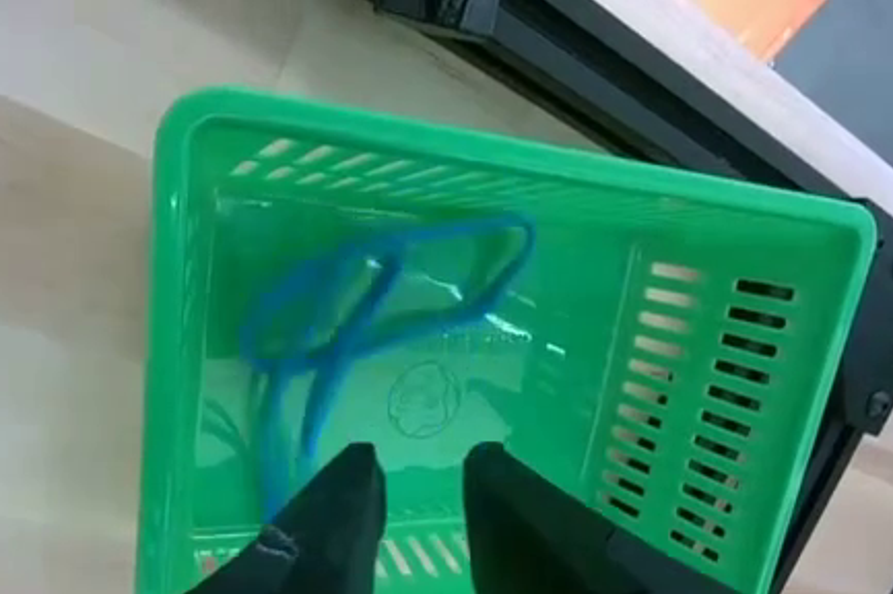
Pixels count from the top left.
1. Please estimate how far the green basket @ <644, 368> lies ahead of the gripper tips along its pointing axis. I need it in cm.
8.6 cm.
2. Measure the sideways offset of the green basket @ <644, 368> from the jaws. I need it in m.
Right: 0.069 m.
